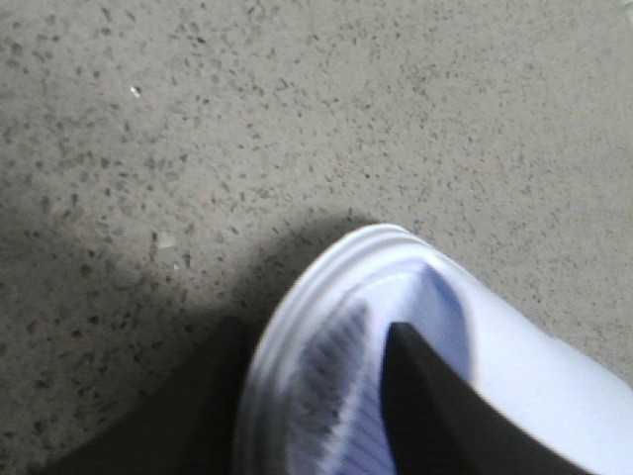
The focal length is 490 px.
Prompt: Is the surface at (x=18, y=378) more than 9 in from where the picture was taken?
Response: No

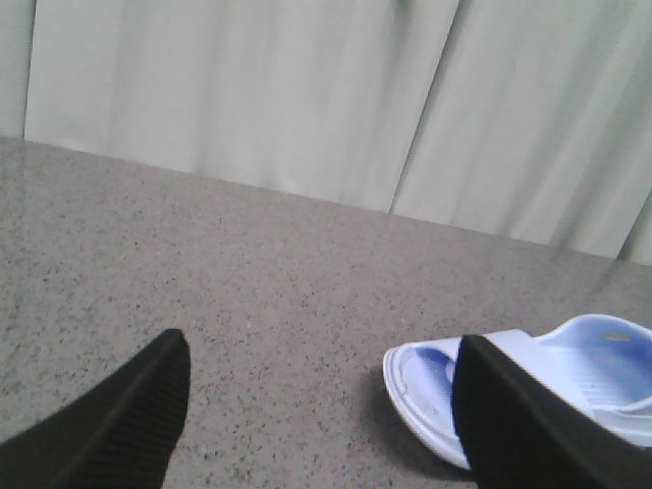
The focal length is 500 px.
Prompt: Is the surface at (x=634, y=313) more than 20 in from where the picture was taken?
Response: Yes

